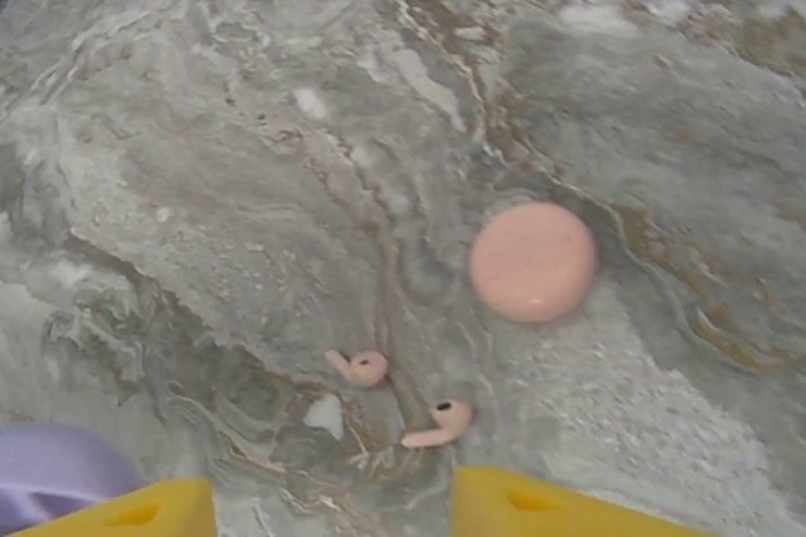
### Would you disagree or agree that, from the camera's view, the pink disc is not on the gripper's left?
Agree.

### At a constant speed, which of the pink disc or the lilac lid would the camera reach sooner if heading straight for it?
The lilac lid.

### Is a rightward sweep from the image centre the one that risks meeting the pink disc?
Yes.

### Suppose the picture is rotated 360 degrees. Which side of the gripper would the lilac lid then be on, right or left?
Left.

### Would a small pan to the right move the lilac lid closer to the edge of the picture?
Yes.

